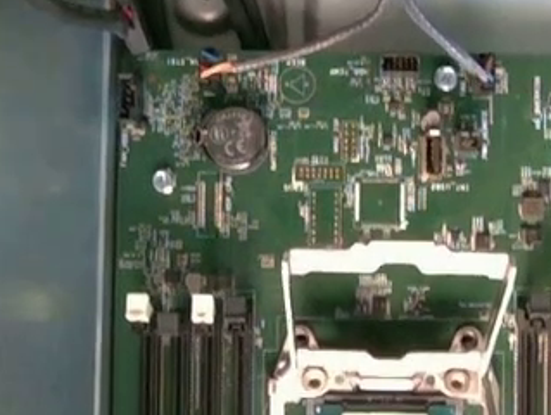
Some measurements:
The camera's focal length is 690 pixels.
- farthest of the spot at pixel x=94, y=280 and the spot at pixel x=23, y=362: The spot at pixel x=94, y=280.
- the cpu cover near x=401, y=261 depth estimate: 8.7 in.
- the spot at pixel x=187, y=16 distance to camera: 9.9 in.
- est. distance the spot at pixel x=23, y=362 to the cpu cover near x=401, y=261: 4.5 in.
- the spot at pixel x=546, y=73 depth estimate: 8.7 in.
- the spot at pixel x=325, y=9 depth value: 9.7 in.
